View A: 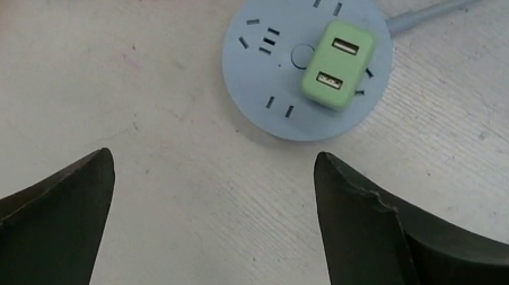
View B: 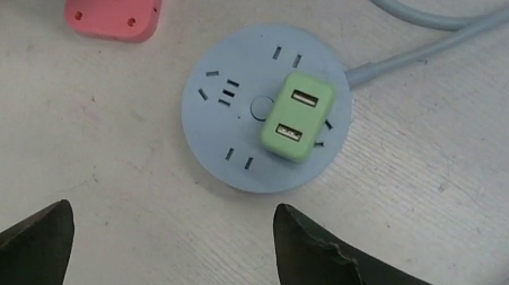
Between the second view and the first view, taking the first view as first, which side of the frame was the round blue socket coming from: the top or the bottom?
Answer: The top.
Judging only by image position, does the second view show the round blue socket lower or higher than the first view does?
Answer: Lower.
